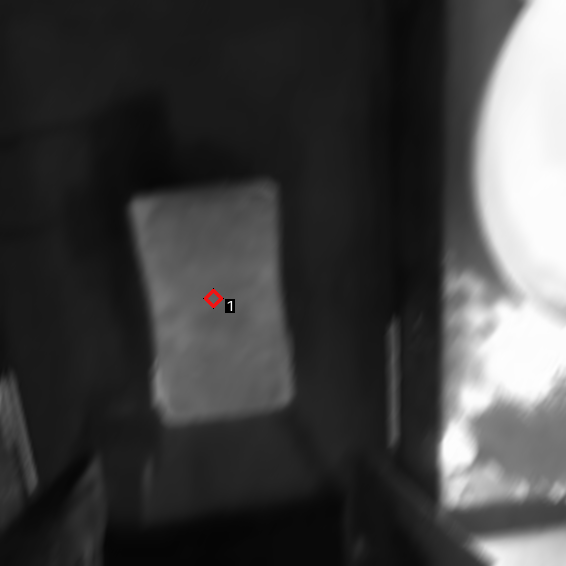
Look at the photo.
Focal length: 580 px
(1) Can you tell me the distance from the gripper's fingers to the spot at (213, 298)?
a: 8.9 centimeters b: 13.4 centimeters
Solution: b
